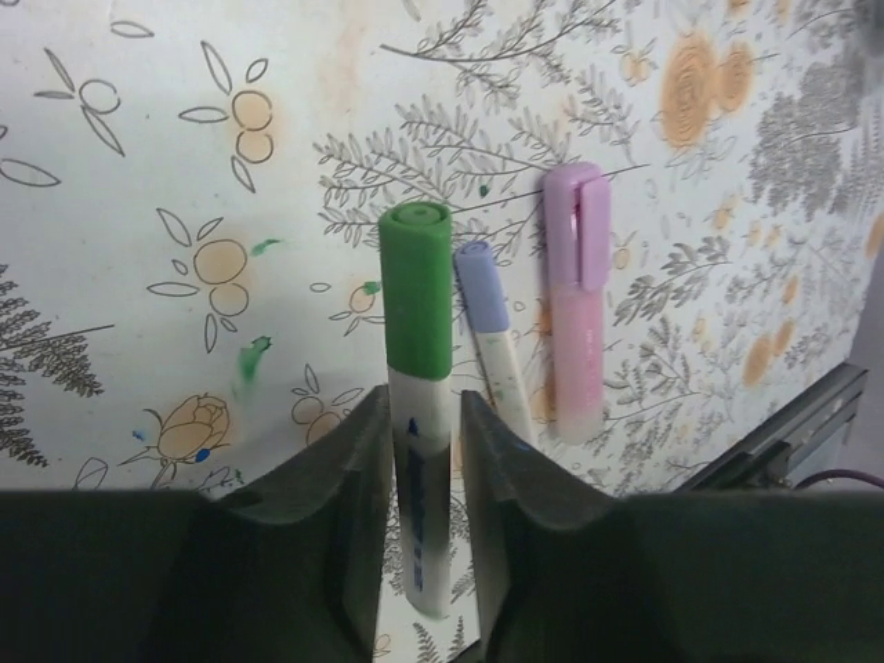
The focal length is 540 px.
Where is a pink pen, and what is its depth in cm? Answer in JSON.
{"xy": [575, 187], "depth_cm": 18.5}
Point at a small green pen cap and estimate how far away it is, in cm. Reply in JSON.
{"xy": [416, 228], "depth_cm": 7.4}
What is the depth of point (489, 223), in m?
0.184
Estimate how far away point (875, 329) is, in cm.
55.2
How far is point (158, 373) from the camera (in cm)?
13.1
